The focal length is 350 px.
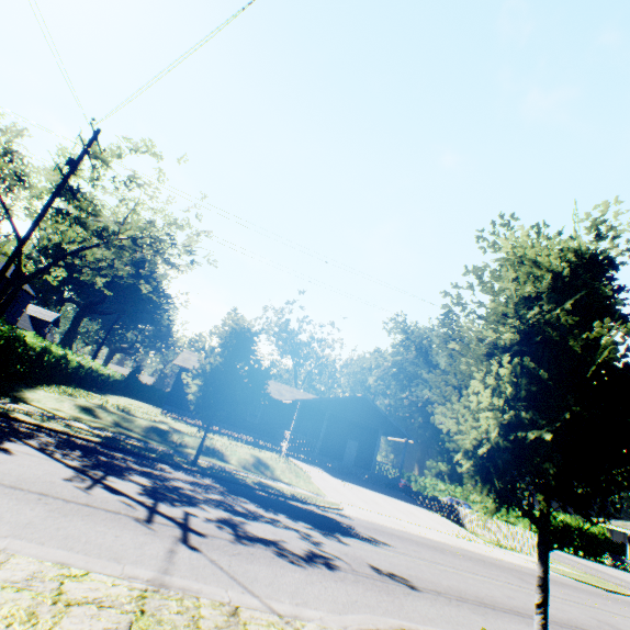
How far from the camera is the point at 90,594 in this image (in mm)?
3511

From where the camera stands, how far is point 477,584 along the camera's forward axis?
9633 mm

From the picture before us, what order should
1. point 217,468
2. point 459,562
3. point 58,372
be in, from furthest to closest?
point 58,372 > point 217,468 > point 459,562

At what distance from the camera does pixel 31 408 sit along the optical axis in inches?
557

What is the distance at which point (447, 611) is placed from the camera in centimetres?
670

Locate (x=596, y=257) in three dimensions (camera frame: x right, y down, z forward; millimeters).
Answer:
(4804, -978, 6133)

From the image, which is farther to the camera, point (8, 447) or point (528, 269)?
point (8, 447)

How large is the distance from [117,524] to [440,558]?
1038cm

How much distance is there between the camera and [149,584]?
13.4 ft

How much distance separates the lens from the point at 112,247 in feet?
72.8

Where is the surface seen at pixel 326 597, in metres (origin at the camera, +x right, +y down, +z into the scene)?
(0.17, 4.35, 5.42)

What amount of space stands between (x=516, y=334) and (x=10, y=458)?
393 inches

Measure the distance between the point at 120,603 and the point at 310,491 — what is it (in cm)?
1475

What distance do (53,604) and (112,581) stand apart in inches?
32.5

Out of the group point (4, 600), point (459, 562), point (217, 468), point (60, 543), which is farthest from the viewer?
point (217, 468)

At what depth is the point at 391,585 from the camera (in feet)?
23.5

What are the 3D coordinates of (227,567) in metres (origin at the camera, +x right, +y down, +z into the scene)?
(-1.33, 3.83, 5.29)

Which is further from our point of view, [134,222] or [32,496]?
[134,222]

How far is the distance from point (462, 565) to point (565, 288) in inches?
401

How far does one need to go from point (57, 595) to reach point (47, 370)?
86.4 feet

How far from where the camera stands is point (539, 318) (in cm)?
569

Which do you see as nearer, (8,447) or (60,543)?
(60,543)

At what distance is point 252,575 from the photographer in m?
5.32
